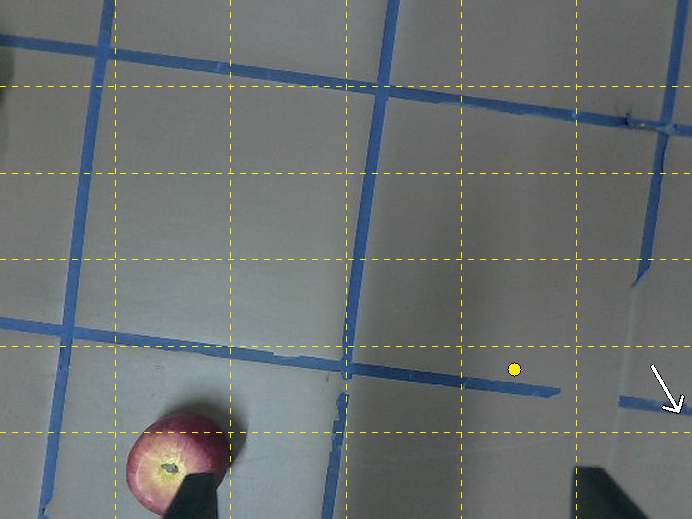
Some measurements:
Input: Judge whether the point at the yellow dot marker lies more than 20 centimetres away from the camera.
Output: Yes
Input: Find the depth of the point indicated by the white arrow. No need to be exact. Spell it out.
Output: Forty-nine centimetres
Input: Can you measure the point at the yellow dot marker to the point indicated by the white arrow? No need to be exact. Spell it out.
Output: Fifteen centimetres
